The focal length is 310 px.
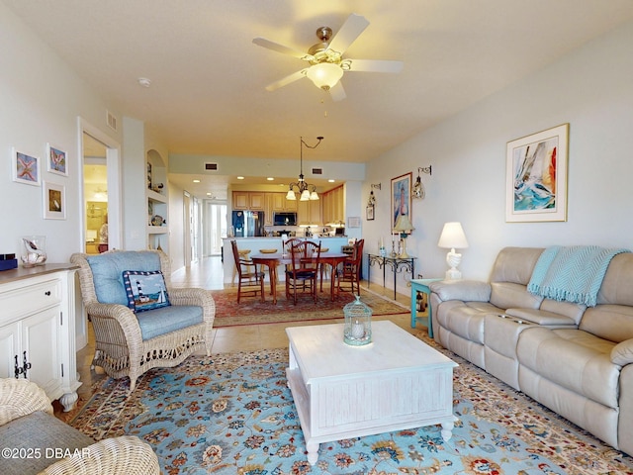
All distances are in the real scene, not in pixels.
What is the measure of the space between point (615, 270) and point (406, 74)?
2282mm

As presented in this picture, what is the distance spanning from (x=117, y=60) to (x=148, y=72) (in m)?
0.26

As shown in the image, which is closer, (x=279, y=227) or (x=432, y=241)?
(x=432, y=241)

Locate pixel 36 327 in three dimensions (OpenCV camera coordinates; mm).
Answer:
(-1589, 507, 1784)

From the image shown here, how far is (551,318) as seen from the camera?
220cm

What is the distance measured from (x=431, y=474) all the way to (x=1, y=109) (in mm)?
3329

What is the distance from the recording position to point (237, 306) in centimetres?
457

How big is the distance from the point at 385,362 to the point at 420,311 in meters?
2.47

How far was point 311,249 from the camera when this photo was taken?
4812mm

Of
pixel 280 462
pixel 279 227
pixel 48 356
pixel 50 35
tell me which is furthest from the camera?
pixel 279 227

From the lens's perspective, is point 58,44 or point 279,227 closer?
point 58,44

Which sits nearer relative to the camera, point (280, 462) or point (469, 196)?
point (280, 462)

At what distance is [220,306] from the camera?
4555 mm

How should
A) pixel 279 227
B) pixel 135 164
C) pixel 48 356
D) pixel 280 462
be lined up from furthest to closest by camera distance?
pixel 279 227
pixel 135 164
pixel 48 356
pixel 280 462

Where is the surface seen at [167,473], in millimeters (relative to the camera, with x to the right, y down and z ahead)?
(-687, 1089, 1453)

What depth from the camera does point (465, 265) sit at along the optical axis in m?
3.84

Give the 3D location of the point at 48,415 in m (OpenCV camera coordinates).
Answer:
(-0.94, 0.62, 1.10)

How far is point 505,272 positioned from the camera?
296cm

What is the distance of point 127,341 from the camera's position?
2.14 metres

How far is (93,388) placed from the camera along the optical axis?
2.25m

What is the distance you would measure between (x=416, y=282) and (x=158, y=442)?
2.75 meters

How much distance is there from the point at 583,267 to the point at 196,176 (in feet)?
20.1

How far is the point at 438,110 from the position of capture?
12.8 ft
